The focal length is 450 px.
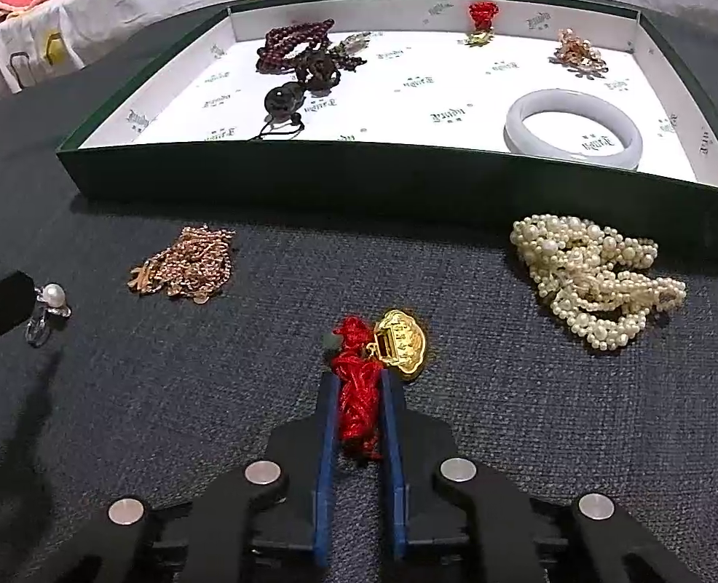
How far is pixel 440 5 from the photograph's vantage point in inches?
10.50

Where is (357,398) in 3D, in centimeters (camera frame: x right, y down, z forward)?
(0.0, 2.9, 11.7)

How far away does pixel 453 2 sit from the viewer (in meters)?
0.262

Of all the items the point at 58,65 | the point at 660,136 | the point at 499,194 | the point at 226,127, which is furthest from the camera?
the point at 58,65

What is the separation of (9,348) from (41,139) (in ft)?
0.753

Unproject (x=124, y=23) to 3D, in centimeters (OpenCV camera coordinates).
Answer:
(-39.9, -44.8, 57.8)

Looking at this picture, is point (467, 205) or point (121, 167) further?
point (121, 167)

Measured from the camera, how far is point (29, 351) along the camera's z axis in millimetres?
157

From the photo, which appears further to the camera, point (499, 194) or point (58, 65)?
point (58, 65)

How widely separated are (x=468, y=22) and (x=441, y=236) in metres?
0.207

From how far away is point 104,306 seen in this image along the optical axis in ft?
0.544

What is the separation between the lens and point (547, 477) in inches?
4.17

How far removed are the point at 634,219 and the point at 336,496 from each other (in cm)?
13.2

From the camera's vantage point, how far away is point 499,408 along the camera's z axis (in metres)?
0.121

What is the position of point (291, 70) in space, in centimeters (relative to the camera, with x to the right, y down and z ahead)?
(-4.5, -14.6, 26.9)

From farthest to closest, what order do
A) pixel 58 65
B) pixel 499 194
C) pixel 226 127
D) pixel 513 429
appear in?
pixel 58 65
pixel 226 127
pixel 499 194
pixel 513 429

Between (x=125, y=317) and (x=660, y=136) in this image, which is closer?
(x=125, y=317)

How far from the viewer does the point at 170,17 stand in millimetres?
526

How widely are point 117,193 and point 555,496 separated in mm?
229

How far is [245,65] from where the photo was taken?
28.7 cm

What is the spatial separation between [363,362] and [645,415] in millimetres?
88

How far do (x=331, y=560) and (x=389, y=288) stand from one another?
8.9cm

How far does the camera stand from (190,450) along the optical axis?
0.125 meters
